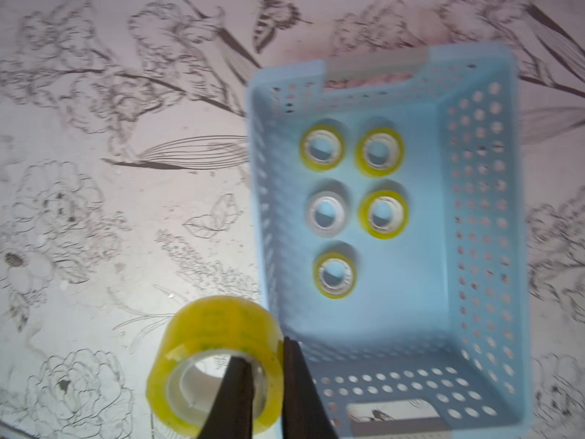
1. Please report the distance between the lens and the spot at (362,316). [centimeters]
29.4 cm.
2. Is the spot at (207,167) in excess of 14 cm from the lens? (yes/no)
Yes.
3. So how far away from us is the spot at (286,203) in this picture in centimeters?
28.0 cm.
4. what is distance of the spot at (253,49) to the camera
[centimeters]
26.9 cm.
